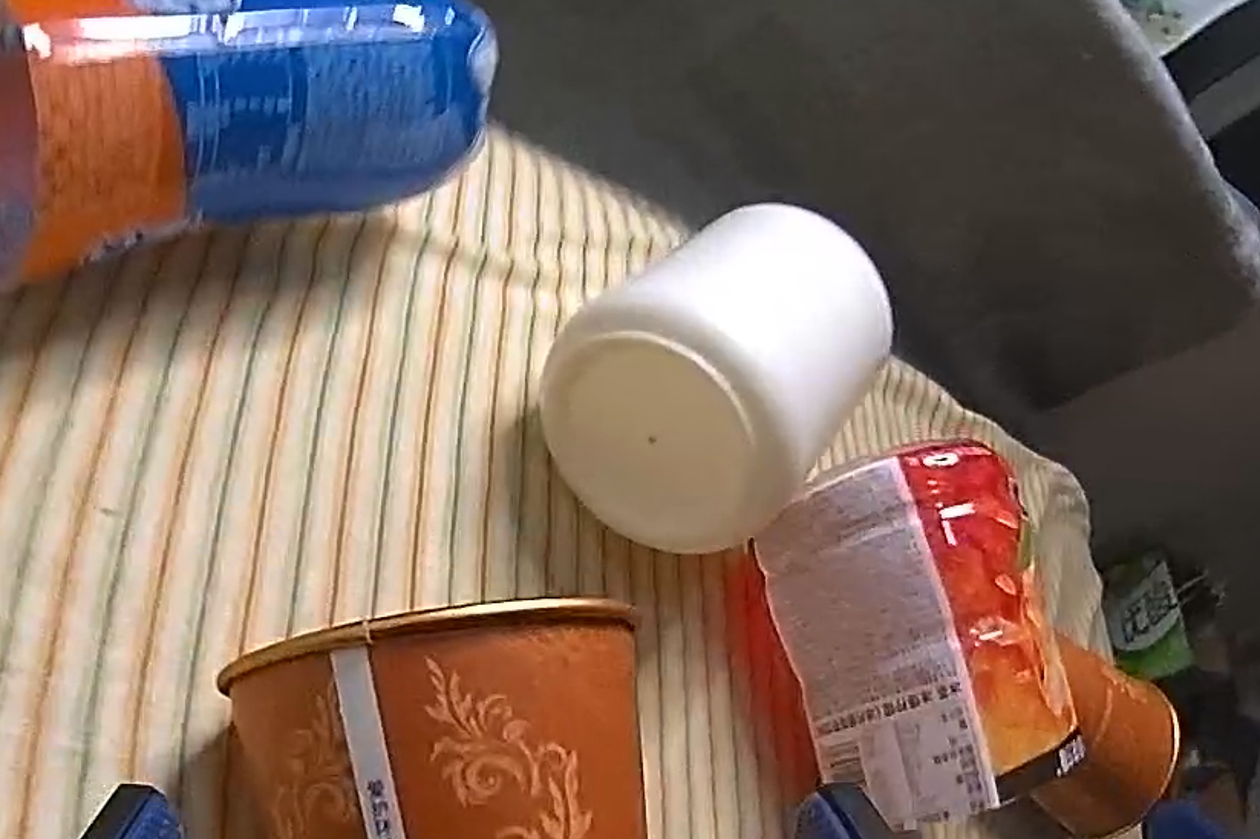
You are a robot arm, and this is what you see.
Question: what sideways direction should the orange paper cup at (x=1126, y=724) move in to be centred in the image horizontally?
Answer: left

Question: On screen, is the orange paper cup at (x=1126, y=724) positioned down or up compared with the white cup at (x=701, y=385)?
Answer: down

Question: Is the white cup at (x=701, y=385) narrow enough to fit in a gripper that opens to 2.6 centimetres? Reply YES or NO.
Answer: NO

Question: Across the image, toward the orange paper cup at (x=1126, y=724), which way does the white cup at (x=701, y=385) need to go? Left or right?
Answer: right

